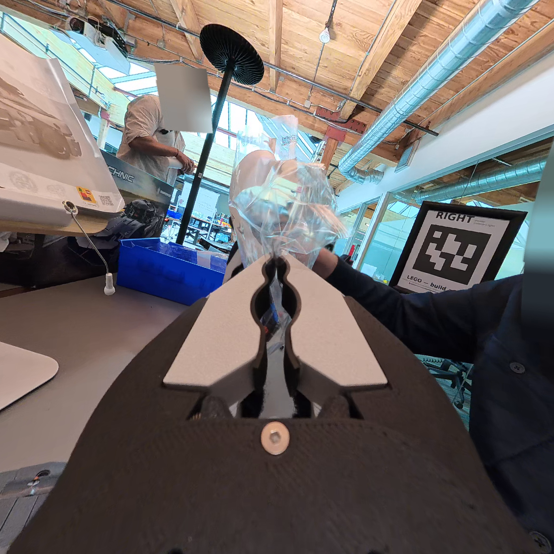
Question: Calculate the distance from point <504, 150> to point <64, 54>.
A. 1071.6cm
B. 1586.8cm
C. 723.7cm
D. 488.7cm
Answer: C.

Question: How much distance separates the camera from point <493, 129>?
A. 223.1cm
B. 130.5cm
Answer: A.

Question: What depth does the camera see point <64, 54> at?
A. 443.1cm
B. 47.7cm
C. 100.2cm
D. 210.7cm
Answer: A.

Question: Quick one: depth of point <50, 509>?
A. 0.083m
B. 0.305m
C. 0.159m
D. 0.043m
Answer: D.

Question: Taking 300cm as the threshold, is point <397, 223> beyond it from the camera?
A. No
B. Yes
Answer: B.

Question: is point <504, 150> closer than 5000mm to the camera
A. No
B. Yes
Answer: B.

